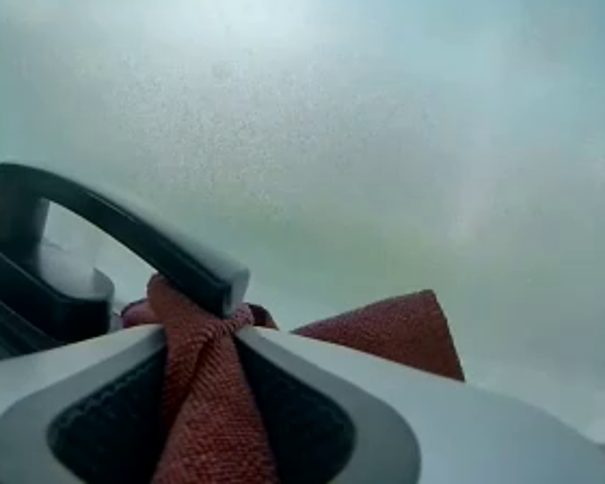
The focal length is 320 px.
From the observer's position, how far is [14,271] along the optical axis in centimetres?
10.2

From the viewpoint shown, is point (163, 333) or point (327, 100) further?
point (327, 100)

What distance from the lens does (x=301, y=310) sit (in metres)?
0.135

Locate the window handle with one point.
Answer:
(135, 234)

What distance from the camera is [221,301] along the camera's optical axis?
9.6 cm

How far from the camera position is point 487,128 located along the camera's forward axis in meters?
0.115

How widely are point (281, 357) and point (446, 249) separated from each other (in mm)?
74

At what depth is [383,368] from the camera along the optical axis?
0.090m

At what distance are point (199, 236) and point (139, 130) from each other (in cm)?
5.5

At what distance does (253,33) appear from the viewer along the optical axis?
113 millimetres

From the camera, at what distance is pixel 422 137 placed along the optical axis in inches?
4.63

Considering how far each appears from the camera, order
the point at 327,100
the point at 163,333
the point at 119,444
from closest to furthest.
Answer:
the point at 119,444
the point at 163,333
the point at 327,100

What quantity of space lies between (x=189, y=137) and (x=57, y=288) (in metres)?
0.082

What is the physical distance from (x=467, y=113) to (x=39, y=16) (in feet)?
0.736

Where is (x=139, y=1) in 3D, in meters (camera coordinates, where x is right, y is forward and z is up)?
(-0.072, 0.112, 0.112)

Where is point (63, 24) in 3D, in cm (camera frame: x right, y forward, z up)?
(-12.3, 11.7, 11.4)

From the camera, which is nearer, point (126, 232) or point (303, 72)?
point (126, 232)

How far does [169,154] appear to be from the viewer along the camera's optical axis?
0.127m
